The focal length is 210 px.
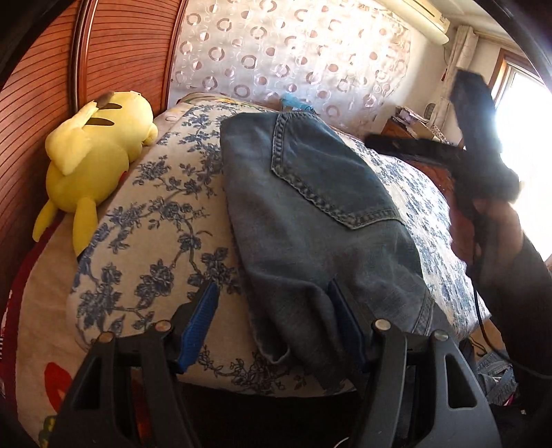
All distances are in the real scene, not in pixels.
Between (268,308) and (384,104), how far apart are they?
8.103ft

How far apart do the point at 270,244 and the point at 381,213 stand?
0.293 feet

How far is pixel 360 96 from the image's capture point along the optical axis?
1.735 meters

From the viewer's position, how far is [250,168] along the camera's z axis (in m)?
0.162

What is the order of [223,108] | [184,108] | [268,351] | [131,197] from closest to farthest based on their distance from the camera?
[268,351], [131,197], [223,108], [184,108]

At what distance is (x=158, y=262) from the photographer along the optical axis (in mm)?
135

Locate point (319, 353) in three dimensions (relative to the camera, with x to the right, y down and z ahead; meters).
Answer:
(0.025, 0.069, 0.101)

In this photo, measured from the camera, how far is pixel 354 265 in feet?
0.416

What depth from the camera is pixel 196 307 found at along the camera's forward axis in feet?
0.300

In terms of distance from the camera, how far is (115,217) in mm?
144

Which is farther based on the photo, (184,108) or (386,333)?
(184,108)

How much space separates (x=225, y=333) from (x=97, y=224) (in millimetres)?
413

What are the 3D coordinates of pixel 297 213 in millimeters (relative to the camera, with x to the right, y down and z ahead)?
(16, -11, 145)

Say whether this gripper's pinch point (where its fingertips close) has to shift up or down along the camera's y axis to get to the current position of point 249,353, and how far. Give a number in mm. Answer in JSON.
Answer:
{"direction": "down", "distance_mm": 42}

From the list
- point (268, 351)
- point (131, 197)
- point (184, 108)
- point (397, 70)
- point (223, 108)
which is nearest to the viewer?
point (268, 351)

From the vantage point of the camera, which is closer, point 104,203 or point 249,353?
point 249,353

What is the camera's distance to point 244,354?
0.371ft

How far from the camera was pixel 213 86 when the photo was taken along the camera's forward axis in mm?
1663

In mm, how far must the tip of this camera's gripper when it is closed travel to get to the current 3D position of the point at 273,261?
16

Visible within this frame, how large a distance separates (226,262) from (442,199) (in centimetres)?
61.6

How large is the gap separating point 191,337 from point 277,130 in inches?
7.26

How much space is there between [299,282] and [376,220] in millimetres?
77

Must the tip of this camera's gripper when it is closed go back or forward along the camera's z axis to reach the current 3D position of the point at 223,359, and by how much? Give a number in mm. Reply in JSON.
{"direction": "back", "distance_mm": 24}

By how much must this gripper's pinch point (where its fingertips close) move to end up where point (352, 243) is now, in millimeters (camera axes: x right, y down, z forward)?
(53, -25, 4)

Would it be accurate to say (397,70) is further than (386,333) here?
Yes

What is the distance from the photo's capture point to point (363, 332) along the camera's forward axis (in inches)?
2.77

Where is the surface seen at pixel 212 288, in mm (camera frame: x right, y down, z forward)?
(-35, 33, 112)
